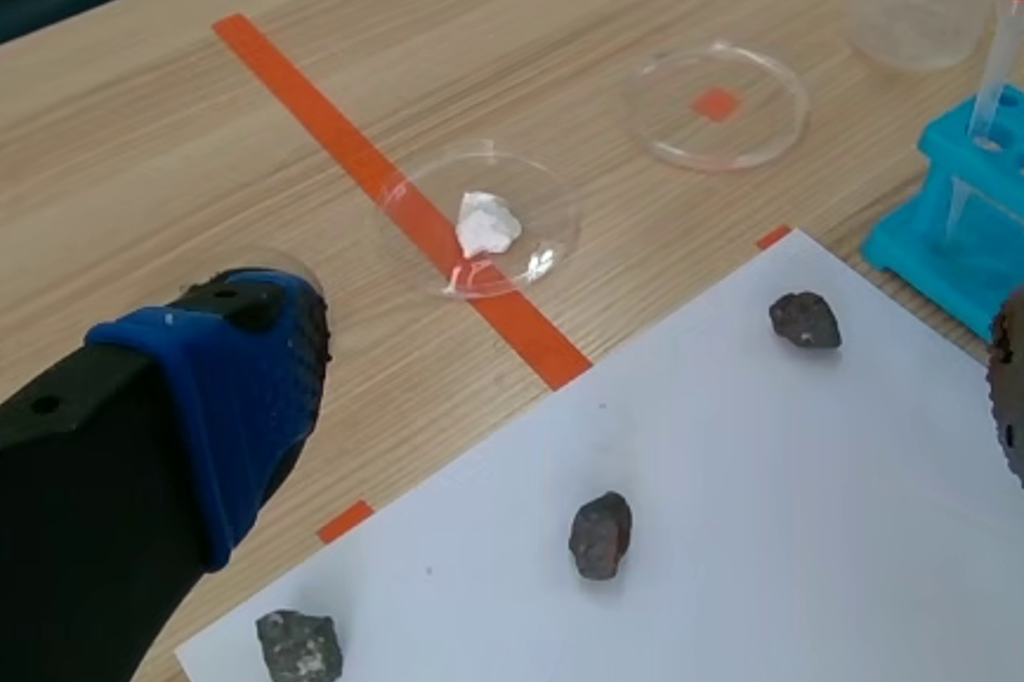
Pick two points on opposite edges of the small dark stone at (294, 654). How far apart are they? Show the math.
Real span ≈ 2.1 cm
Edge pixels: (267, 662), (338, 643)
Apparent span = √((338 − 267)² + (662 − 643)²) = 73 px
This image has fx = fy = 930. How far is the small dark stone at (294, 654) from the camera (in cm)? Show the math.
Distance = focal length × real span ÷ apparent span = 930 × 2.1 ÷ 73 = 26.8 cm
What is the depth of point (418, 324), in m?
0.385
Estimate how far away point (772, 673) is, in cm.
29.2
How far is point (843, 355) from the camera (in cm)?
36.9
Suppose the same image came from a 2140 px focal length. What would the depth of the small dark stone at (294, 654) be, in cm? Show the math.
Distance = focal length × real span ÷ apparent span = 2140 × 2.1 ÷ 73 = 61.6 cm
